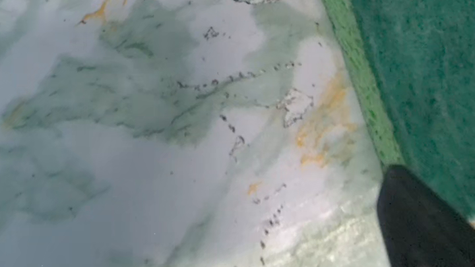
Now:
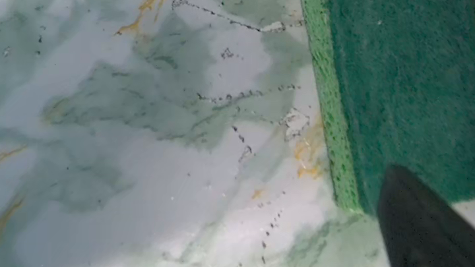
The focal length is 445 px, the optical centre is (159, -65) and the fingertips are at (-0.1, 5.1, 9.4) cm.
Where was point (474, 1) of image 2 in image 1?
out of view
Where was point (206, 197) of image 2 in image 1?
[193, 196]
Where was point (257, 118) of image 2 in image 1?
[250, 104]
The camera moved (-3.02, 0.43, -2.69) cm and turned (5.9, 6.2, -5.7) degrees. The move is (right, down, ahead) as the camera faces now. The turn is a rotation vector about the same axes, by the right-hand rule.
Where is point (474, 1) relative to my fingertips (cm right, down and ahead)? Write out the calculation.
In image 1: out of view, so can't triangulate
Depth by eye ≈ 19.7 cm
Right of the camera = (x − centre x) × depth / focal length = (474 − 159) × 19.7 / 445 = 13.9 cm
Down from the camera = (y − centre y) × depth / focal length = (1 − (-65)) × 19.7 / 445 = 2.9 cm
From the fingertips = (right, down, depth) − fingertips = (13.9, 2.9, 19.7) − (-0.1, 5.1, 9.4) = (14.0, -2.2, 10.3) cm
Is that point where the fingertips would close? no
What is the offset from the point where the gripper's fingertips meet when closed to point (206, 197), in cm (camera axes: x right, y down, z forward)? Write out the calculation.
In image 1: (193, 196)
Lens distortion: small
With the camera's turn undone = (193, 196) rotated by (-5.9, -6.2, 5.7) degrees = (115, 262)
Shift in x = 115 − 206 = -91 px
Pixels from centre = 115 − 159 = -44 px
Depth = (focal length × move right − pixels from centre × move ahead) / shift = (445 × (-3.02) − (-44) × (-2.69)) / (-91) = (-1343.9 − 118.36) / (-91) = -1462.26 / (-91) = 16.1 cm
Right of the camera ≈ 1.7 cm
Down from the camera ≈ 9.0 cm
From the fingertips = (right, down, depth) − fingertips = (1.7, 9.0, 16.1) − (-0.1, 5.1, 9.4) = (1.8, 3.9, 6.7) cm
Is that point where the fingertips would close? no
